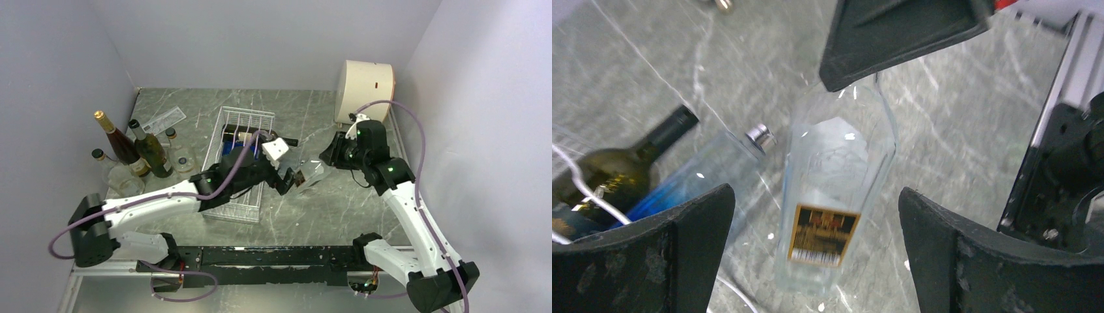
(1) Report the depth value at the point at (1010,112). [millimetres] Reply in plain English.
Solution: The point at (1010,112) sits about 385mm away.
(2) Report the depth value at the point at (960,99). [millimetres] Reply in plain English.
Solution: The point at (960,99) sits about 392mm away.
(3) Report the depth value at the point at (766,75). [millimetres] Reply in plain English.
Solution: The point at (766,75) sits about 407mm away.
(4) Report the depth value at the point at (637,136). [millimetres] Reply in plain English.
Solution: The point at (637,136) sits about 371mm away.
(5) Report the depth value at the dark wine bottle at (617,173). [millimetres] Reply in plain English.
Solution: The dark wine bottle at (617,173) sits about 288mm away.
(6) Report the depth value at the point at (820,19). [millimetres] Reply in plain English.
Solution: The point at (820,19) sits about 446mm away.
